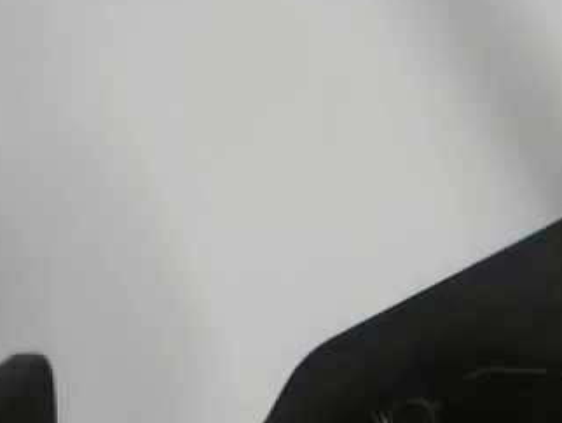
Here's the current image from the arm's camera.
**What's the camera depth reading for the point at (x=133, y=313) (mm)? Digits only.**
385

**Could you check if the point at (x=407, y=170) is closer to the camera than 200 mm? Answer yes or no.**
no

**What's the z-distance of the point at (x=117, y=256) from the camera (mm)? Digits only.**
389

**In terms of distance from the camera, by what margin does the point at (x=388, y=357) exceed the point at (x=276, y=394) (mm)? Digits only.**
748

**What's the distance to the point at (x=77, y=53) from the camera position (mm)? Digits only.**
407

**Let me check the distance from the point at (x=276, y=394) to the point at (x=388, y=357). Measure in mm. Digits only.**
769

**need distance the point at (x=77, y=53) to the point at (x=133, y=313)
Measure in mm. Digits only.**
125

